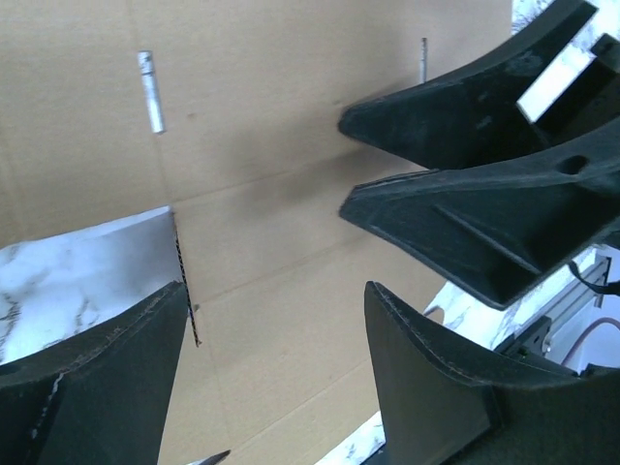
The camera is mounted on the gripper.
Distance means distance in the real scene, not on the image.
[INFO] Euclidean the spot at <308, 205>–the spot at <364, 333>: 113 mm.
[INFO] the spot at <179, 39> distance from viewpoint: 162 mm.
[INFO] the spot at <512, 23> z-depth: 327 mm.
[INFO] sensor-to-spot at <364, 333> distance: 292 mm.
